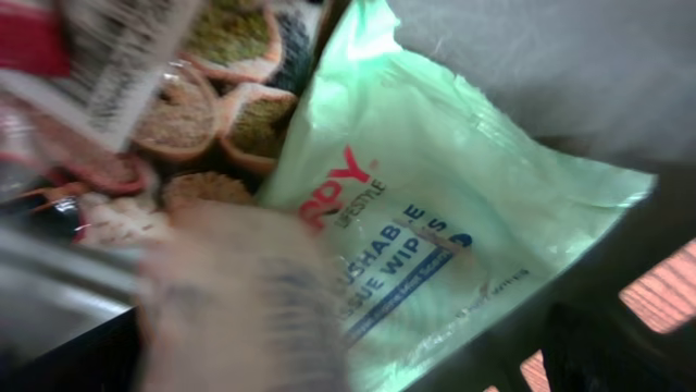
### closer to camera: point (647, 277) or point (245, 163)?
point (245, 163)

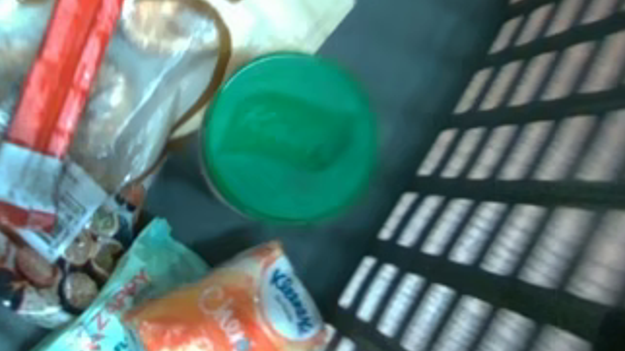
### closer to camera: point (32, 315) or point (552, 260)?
point (552, 260)

